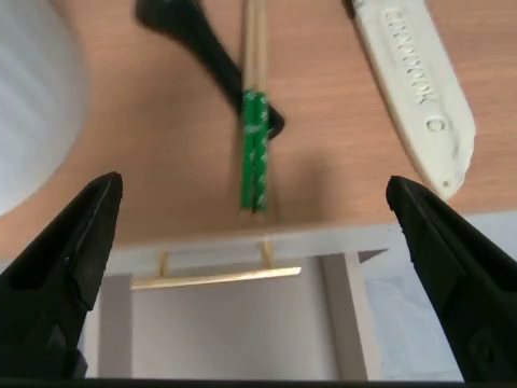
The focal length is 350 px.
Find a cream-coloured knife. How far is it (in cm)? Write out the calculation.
Pixel: (410, 63)
Opposite edges: (388, 104), (456, 77)
Apparent size = √((456 - 388)² + (104 - 77)²) = 73 px
Real size ≈ 4.8 cm
Depth = focal length · real size / apparent size = 350 · 4.8 / 73 = 23.0 cm
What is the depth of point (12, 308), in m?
0.067
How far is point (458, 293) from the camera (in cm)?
8.4
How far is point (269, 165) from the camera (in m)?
0.233
